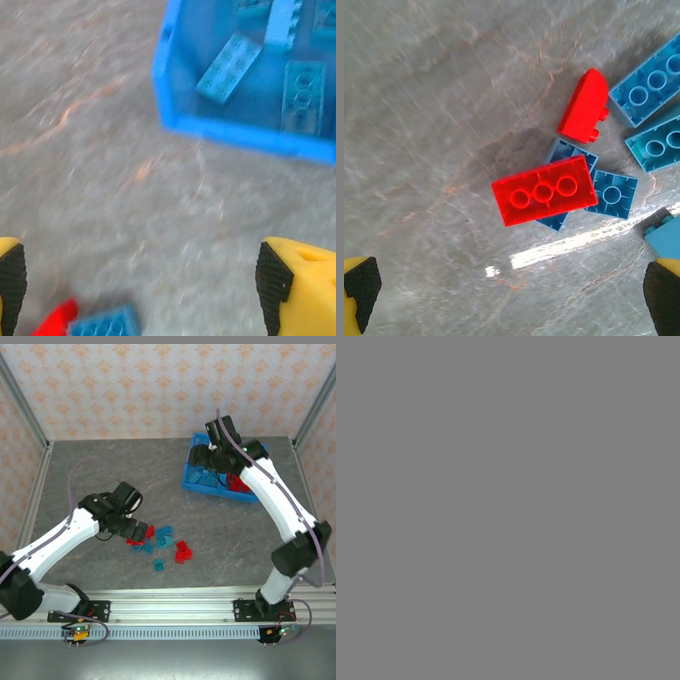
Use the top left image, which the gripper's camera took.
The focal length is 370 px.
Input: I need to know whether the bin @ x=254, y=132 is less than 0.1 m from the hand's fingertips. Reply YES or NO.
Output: NO.
